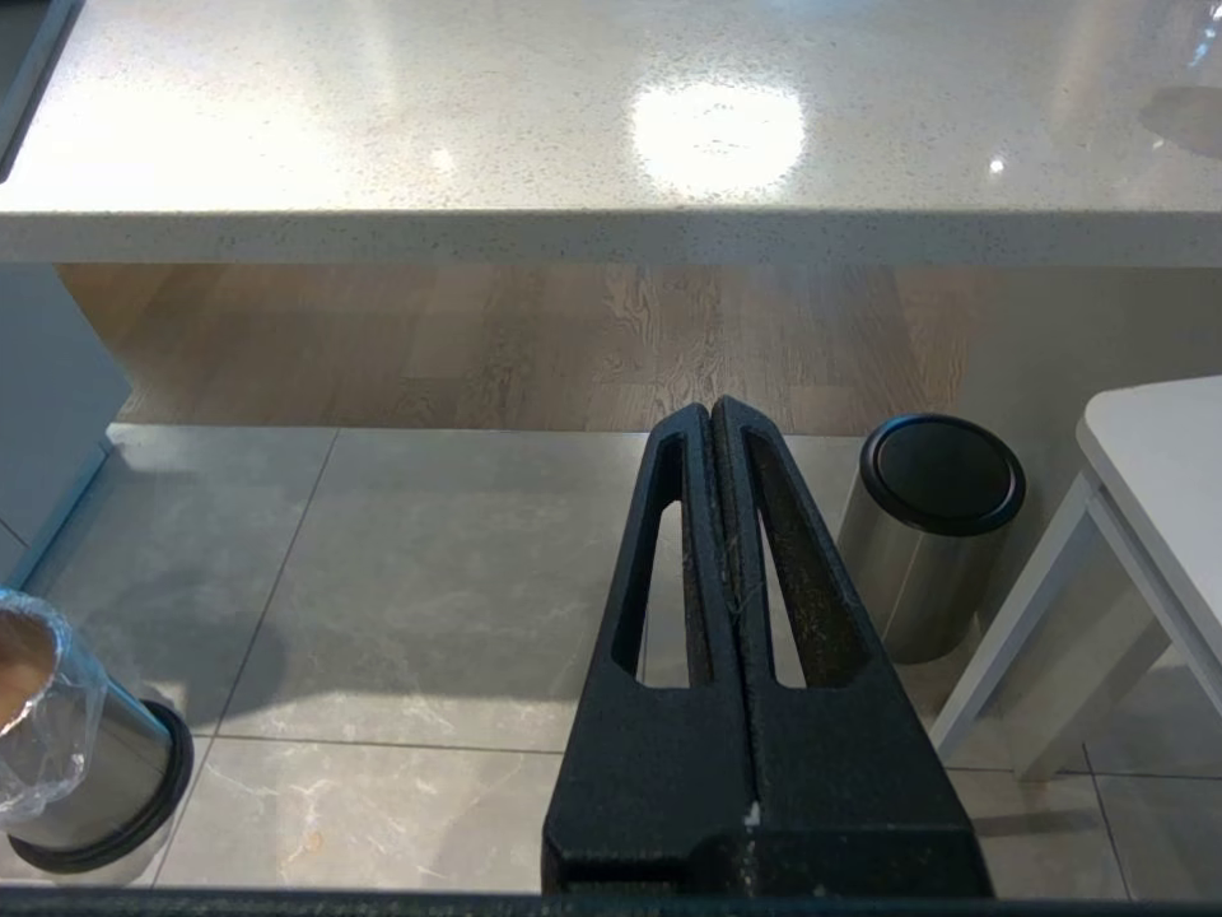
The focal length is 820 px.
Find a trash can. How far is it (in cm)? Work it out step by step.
Position in the image: (940, 485)
Opposite edges: (846, 507), (993, 566)
Apparent size = sqrt((993 - 846)^2 + (566 - 507)^2) = 158 px
Actual size: about 19.3 cm
Distance from the camera = focal length * actual size / apparent size = 820 * 19.3 / 158 = 100.2 cm
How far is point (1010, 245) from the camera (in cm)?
48.0
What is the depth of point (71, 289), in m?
1.79
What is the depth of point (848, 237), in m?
0.48
